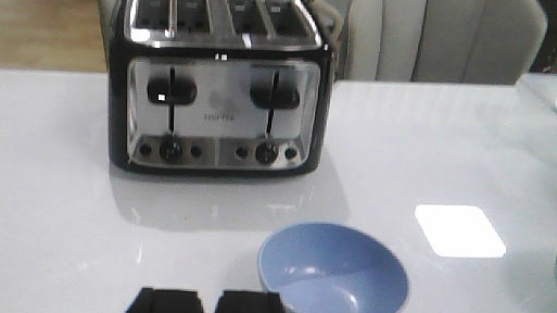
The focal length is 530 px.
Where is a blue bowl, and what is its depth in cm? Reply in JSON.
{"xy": [336, 279], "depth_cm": 53.5}
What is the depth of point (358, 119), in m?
0.825
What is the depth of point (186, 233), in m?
0.591
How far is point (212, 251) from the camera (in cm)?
57.0
